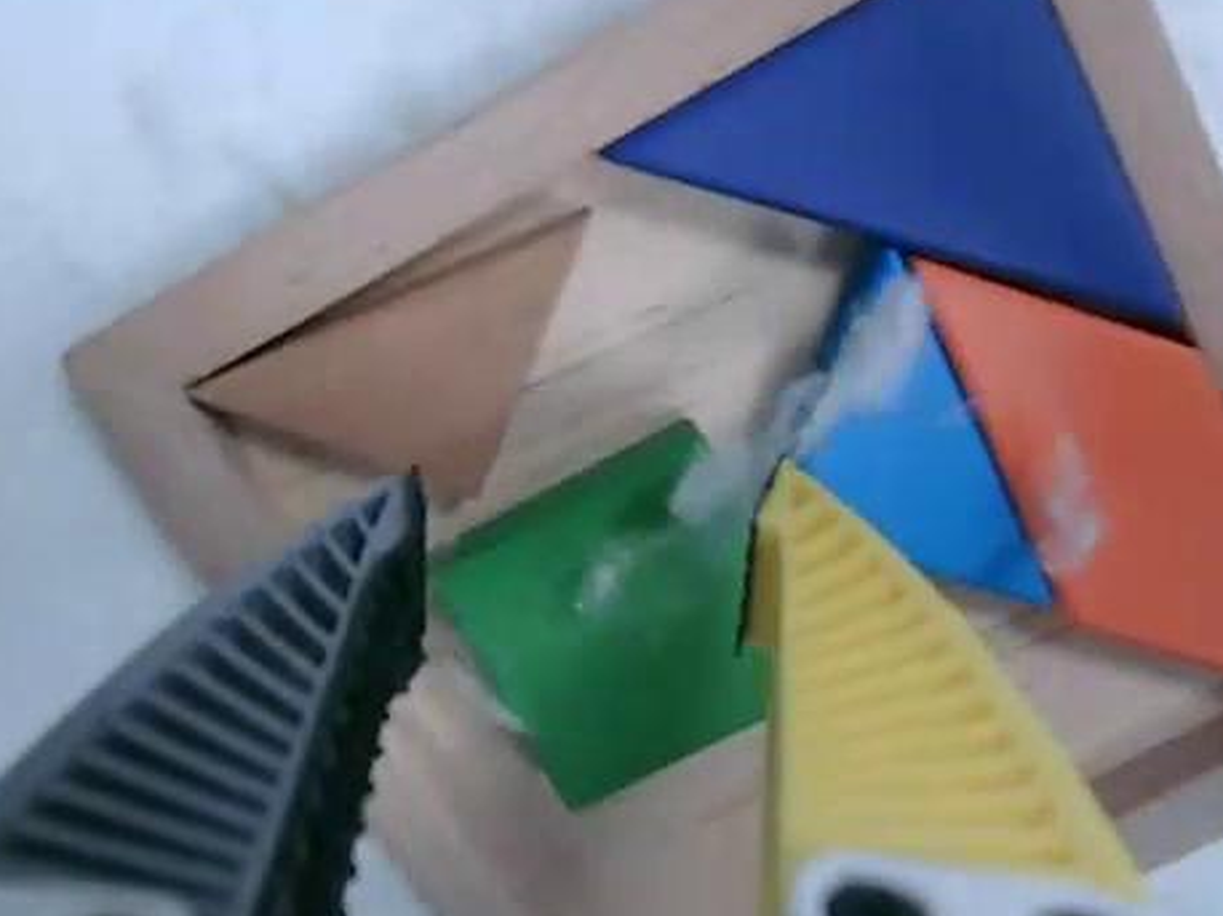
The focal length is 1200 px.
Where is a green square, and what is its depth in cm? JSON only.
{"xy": [591, 628], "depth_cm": 13.8}
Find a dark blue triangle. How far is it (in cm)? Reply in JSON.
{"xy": [925, 118], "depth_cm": 12.7}
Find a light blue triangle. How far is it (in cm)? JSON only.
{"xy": [911, 449], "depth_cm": 13.5}
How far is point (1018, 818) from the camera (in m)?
0.085
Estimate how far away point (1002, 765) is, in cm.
9.0
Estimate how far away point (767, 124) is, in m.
0.127
